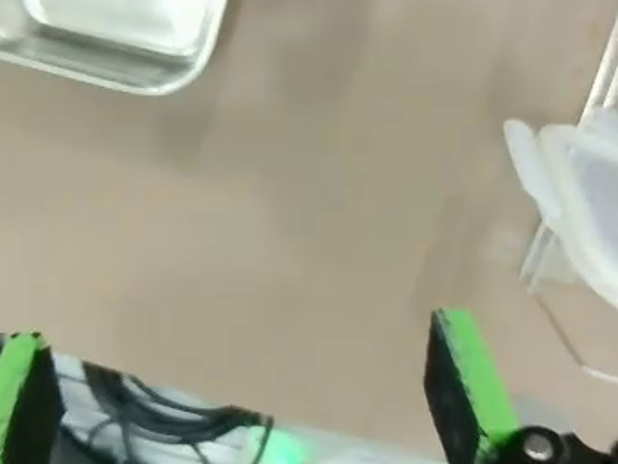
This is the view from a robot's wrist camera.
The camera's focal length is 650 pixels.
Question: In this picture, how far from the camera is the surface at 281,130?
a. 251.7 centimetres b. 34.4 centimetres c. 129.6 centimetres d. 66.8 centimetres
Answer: b.

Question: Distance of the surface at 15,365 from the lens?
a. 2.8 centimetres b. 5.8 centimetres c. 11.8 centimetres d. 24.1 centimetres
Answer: c.

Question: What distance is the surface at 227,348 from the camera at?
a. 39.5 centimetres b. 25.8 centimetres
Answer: a.

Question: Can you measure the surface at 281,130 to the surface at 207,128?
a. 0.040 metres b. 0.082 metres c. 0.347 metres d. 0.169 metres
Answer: a.

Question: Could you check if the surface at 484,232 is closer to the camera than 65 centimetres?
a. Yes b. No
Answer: a.

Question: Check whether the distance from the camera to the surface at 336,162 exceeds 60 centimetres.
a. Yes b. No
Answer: b.

